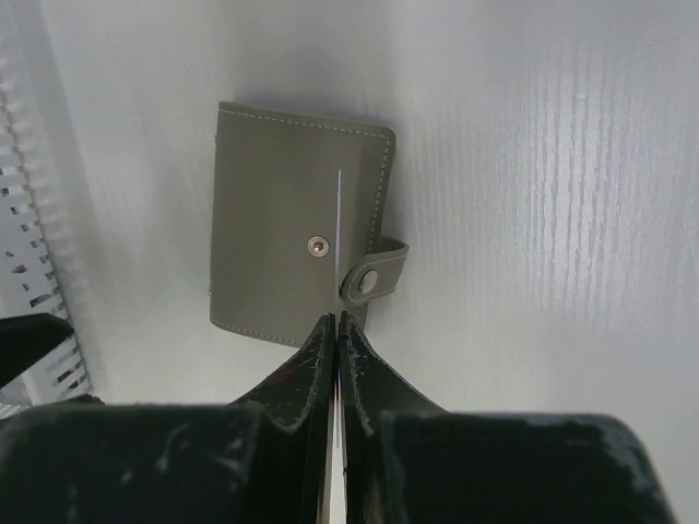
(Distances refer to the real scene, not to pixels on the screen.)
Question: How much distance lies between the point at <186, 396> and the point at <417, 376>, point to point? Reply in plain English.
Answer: From the point at <186, 396> to the point at <417, 376> it is 0.140 metres.

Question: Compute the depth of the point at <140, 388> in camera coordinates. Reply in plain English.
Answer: The point at <140, 388> is at a depth of 0.260 metres.

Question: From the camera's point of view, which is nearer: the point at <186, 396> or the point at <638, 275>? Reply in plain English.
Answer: For the point at <186, 396> versus the point at <638, 275>, closer to the camera is the point at <638, 275>.

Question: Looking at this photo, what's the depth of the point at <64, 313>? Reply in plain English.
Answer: Along the camera's viewing axis, the point at <64, 313> is 0.250 metres out.

